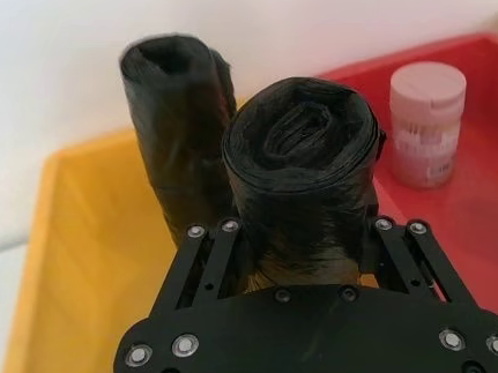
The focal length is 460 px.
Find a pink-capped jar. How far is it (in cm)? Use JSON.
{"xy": [428, 90], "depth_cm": 31.4}
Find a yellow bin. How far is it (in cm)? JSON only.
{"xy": [99, 253], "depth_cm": 33.2}
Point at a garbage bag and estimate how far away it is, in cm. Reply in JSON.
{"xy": [177, 80], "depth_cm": 19.7}
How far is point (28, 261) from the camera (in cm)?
25.2
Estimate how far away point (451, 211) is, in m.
0.339
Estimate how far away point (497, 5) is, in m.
0.422
